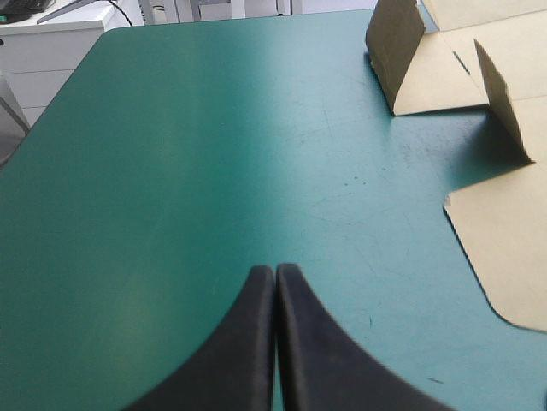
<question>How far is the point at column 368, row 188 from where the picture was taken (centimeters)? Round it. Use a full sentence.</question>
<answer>Seen from the camera, the point at column 368, row 188 lies at a depth of 39 cm.</answer>
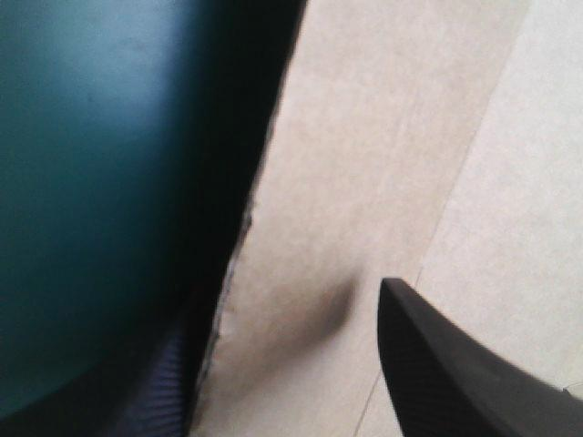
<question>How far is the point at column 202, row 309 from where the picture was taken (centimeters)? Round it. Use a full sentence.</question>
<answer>Seen from the camera, the point at column 202, row 309 lies at a depth of 11 cm.</answer>
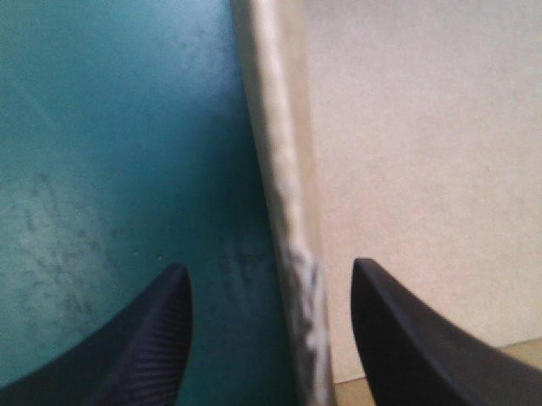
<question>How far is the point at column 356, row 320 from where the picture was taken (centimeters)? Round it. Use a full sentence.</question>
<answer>Seen from the camera, the point at column 356, row 320 lies at a depth of 11 cm.</answer>
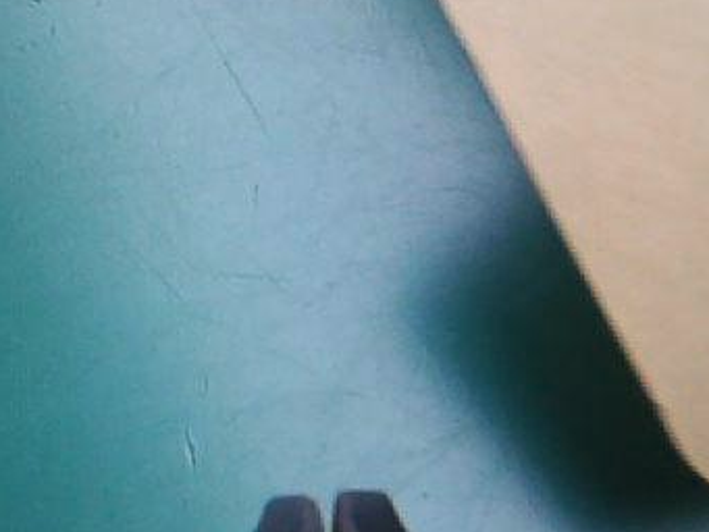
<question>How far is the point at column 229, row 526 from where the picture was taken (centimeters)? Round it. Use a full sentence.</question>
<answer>Seen from the camera, the point at column 229, row 526 lies at a depth of 24 cm.</answer>
